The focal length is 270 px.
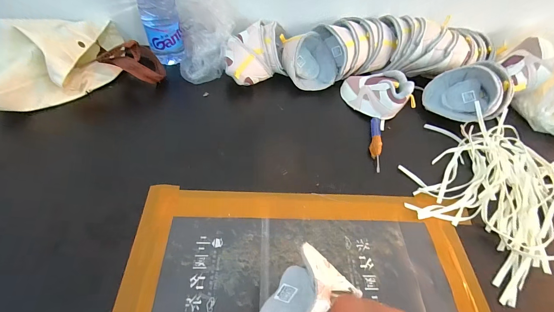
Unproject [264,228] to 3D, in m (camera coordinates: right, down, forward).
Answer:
(-0.017, 0.099, 0.365)

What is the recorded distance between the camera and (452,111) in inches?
20.45

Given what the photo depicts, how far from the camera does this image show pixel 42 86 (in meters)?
0.472

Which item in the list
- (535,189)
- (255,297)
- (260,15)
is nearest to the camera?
(255,297)

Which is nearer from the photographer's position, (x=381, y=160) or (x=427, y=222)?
(x=427, y=222)

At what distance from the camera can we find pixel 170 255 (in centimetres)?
33.7

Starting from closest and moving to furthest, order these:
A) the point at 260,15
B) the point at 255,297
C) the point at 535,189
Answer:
the point at 255,297 < the point at 535,189 < the point at 260,15

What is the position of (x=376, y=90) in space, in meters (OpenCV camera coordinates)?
(0.188, -0.124, 0.508)

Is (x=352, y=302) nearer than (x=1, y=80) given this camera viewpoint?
Yes

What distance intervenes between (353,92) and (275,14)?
0.555m

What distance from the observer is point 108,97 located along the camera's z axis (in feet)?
1.771

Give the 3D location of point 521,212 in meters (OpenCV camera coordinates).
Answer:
(0.369, 0.084, 0.404)

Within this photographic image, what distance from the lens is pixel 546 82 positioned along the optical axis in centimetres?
55.3

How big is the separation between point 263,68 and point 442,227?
16.10 inches

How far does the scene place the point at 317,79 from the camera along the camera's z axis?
57.2cm

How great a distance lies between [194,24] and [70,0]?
0.639 meters

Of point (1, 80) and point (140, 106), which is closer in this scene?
point (1, 80)

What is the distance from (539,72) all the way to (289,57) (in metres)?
0.487

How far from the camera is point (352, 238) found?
0.365 m

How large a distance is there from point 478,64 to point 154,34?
63.8cm

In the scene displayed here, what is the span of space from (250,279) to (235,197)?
11.6 cm

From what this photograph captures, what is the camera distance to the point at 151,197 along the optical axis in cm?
38.6

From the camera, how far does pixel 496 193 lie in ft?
1.382
